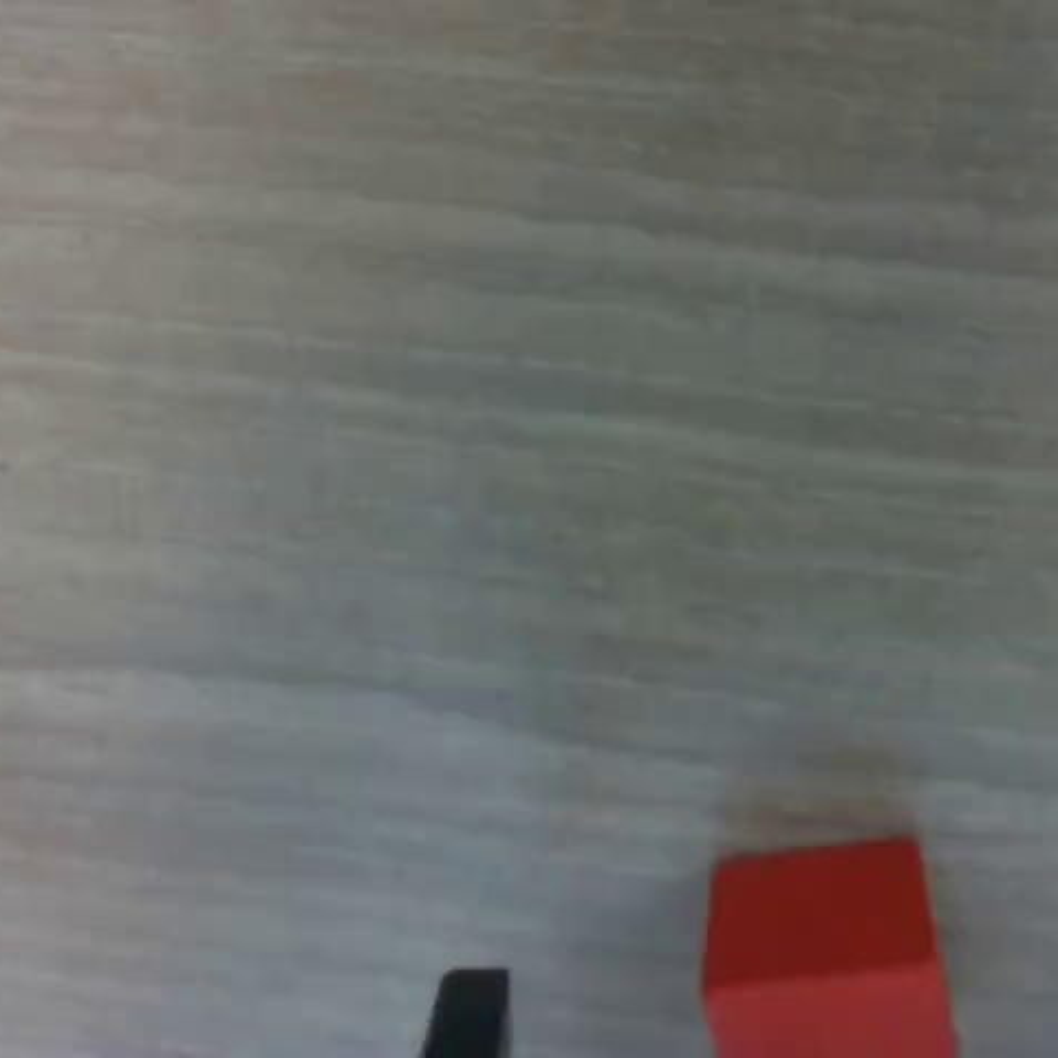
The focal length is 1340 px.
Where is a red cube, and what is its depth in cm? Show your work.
Location: (823, 968)
Edges: (708, 948), (937, 948)
Apparent span = 937 − 708 = 229 px
Real span ≈ 2.5 cm
Depth = focal length × real span ÷ apparent span = 1340 × 2.5 ÷ 229 = 14.6 cm
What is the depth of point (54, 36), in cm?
14.8
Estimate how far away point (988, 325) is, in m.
0.145
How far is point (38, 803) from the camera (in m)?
0.179
